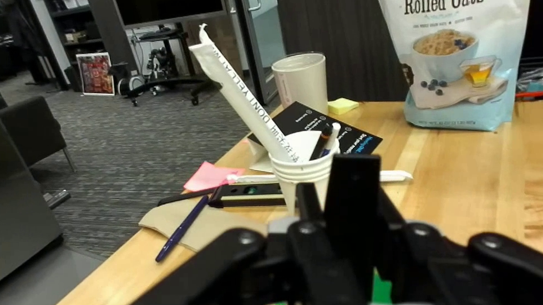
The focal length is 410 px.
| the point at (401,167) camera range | 599mm |
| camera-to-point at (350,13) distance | 1047mm |
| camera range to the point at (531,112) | 663mm |
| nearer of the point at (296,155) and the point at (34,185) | the point at (296,155) |
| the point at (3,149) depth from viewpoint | 2480mm |
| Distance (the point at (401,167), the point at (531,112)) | 254mm |
